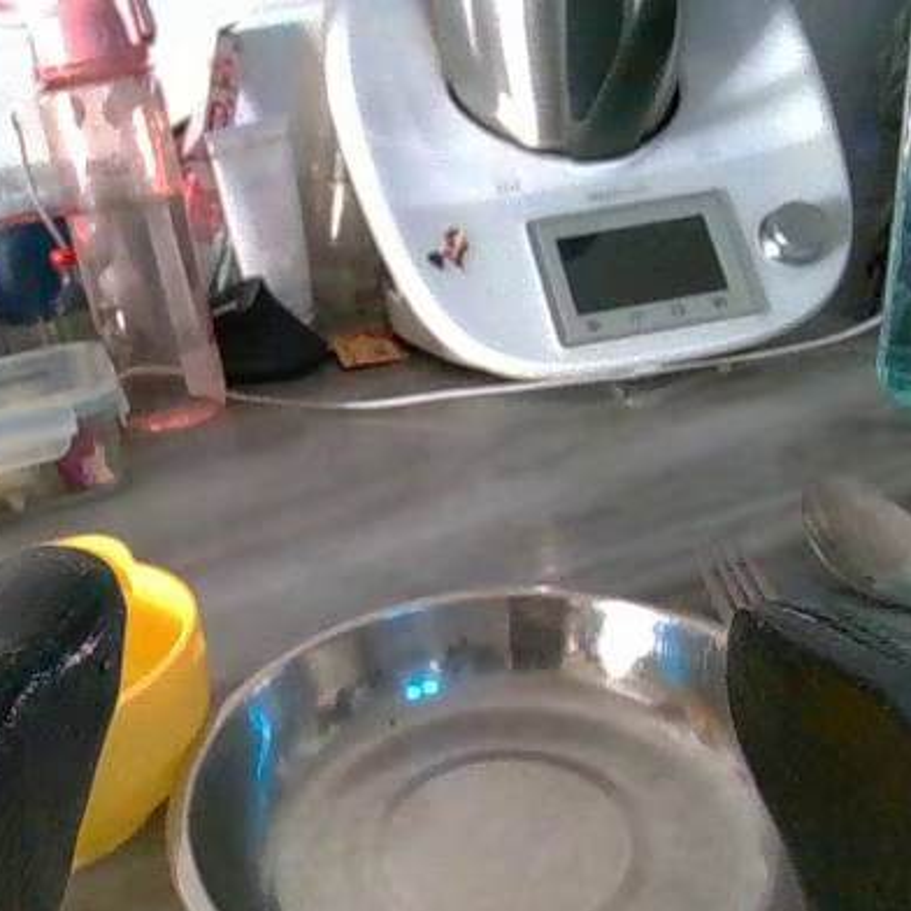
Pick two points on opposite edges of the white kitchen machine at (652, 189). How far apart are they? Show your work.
Actual size ≈ 29.3 cm
Edge pixels: (356, 189), (849, 189)
Size in the image = 849 - 356 = 493 px
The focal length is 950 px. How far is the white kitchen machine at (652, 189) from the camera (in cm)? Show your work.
Depth = focal length × actual size / size in the image = 950 × 29.3 / 493 = 56.5 cm
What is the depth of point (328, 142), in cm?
68.6
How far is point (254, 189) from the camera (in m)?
0.675
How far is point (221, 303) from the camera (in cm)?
66.2
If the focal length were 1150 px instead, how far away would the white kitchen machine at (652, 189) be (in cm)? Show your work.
Depth = focal length × actual size / size in the image = 1150 × 29.3 / 493 = 68.3 cm
